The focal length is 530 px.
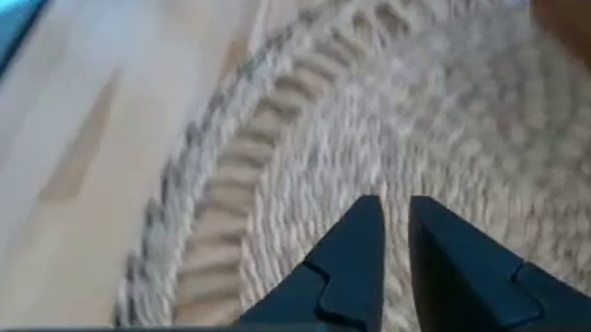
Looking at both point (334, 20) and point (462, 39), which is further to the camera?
point (334, 20)

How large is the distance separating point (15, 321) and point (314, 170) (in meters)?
0.17

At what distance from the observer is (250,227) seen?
25.6 cm

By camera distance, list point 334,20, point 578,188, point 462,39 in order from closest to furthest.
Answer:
point 578,188 → point 462,39 → point 334,20

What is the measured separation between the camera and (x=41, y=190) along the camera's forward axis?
0.35 metres

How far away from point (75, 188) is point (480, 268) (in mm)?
305

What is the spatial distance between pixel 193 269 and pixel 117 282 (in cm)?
4.7

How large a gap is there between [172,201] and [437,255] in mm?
222

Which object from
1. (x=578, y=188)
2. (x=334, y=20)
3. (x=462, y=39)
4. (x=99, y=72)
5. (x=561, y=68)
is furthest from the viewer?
(x=99, y=72)

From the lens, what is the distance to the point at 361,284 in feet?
0.22

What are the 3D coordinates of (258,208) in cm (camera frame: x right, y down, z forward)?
(-1.7, 2.0, 26.0)

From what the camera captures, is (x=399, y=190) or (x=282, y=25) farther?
(x=282, y=25)

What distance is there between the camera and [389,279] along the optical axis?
0.21 meters

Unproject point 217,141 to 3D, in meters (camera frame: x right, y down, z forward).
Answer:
(-0.042, -0.014, 0.297)

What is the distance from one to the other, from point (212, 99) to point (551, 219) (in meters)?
0.20

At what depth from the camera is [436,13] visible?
28.0 centimetres

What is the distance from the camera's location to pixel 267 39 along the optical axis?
33.1 cm

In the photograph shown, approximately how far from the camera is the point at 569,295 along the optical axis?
6.2 cm

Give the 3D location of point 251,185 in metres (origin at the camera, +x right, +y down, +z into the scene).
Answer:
(-0.021, 0.009, 0.269)

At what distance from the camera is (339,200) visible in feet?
0.80

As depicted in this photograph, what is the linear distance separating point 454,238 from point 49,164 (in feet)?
1.09

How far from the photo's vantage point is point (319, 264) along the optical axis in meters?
0.07

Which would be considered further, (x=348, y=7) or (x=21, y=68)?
(x=21, y=68)
